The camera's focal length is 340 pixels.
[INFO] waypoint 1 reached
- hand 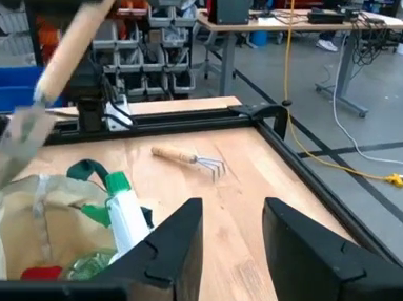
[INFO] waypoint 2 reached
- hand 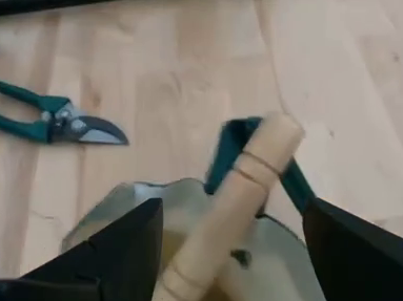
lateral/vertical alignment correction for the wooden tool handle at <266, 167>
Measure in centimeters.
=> right 1.4; up 0.8
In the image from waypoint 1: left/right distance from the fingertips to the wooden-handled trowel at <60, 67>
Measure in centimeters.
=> left 11.0
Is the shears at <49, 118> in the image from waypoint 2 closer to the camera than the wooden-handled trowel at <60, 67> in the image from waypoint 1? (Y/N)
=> N
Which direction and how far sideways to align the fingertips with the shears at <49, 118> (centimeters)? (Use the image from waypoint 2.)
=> left 15.3
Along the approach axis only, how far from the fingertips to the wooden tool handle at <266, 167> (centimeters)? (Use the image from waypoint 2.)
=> 1.7
